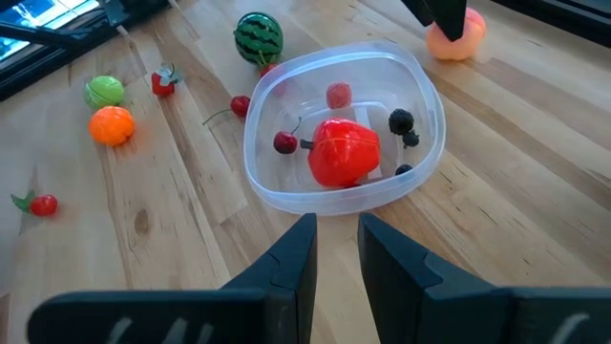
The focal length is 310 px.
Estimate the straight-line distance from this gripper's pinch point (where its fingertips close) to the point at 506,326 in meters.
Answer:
0.07

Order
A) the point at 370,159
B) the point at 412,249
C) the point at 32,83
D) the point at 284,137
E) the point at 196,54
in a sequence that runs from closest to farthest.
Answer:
1. the point at 412,249
2. the point at 370,159
3. the point at 284,137
4. the point at 196,54
5. the point at 32,83

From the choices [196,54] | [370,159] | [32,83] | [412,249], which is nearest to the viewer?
[412,249]

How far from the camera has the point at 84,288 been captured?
0.30 m

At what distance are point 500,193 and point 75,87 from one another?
62.8 cm

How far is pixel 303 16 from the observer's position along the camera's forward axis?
0.46 meters

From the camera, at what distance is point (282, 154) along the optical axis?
0.33 meters

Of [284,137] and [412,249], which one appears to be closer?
[412,249]

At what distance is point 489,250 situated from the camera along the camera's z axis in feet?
0.76

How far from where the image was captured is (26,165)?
1.419 ft

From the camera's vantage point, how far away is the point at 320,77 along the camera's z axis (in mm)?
374

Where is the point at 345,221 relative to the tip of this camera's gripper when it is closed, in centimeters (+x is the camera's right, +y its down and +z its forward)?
(1.7, 2.3, 16.6)

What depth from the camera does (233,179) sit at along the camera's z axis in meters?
0.33

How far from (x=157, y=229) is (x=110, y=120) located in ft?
0.55

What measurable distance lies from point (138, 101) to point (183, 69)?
0.08 m

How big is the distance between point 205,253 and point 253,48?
0.24 metres

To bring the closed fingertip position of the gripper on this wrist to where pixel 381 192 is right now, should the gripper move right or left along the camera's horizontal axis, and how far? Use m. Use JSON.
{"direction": "right", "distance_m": 0.048}

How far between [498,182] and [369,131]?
0.376 feet

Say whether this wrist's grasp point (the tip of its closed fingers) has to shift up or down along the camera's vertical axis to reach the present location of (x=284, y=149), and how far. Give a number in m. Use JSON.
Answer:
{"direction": "up", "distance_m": 0.043}

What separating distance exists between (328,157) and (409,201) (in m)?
0.08

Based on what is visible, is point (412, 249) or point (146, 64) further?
point (146, 64)

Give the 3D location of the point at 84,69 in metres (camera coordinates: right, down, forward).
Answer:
(-0.400, -0.182, 0.538)

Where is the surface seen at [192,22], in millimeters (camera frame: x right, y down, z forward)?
(-208, -259, 531)

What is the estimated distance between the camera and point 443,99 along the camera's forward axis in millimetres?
317

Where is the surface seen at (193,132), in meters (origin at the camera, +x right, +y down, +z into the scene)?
(-0.148, -0.051, 0.383)

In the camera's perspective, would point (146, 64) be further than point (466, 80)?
Yes

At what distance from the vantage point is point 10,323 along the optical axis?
30.3 cm
